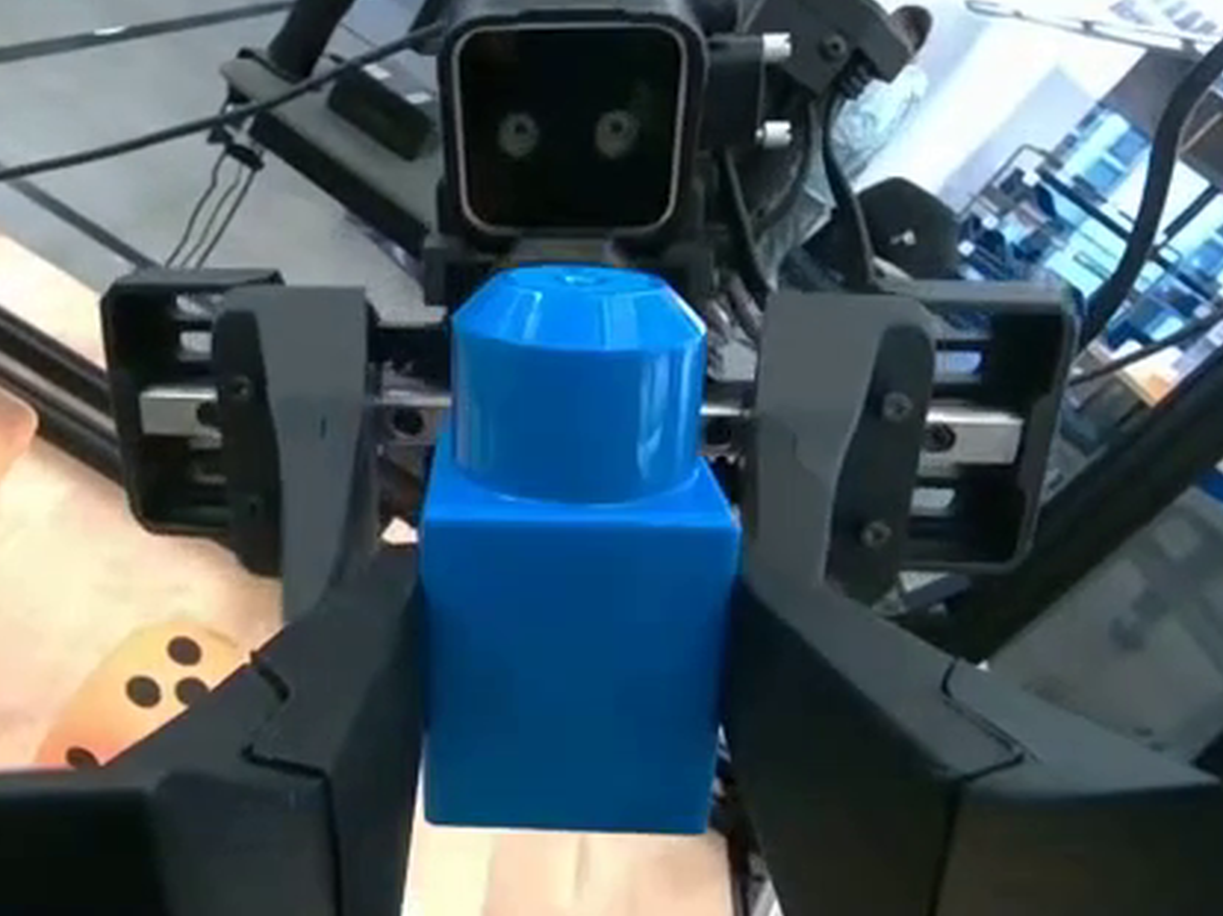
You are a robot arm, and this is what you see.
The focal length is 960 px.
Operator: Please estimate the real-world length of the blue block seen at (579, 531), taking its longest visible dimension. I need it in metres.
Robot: From one end to the other, the blue block seen at (579, 531) is roughly 0.059 m.
